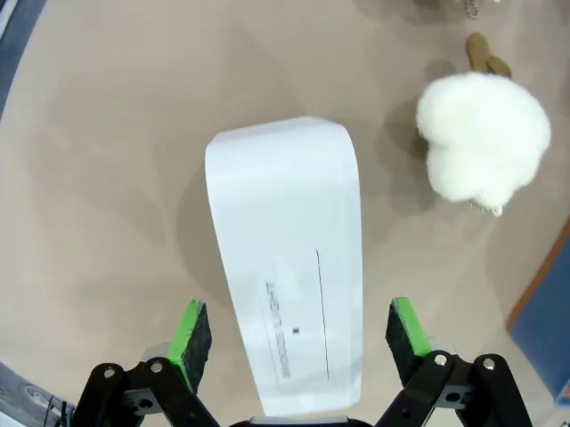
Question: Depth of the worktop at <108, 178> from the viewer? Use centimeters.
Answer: Around 15.5 centimeters.

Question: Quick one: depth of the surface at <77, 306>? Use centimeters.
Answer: Around 18.1 centimeters.

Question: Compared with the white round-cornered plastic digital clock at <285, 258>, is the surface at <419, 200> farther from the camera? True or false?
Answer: True.

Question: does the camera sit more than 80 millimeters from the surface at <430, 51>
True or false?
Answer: True.

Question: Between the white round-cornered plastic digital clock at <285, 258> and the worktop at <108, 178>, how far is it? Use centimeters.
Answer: Around 11.4 centimeters.

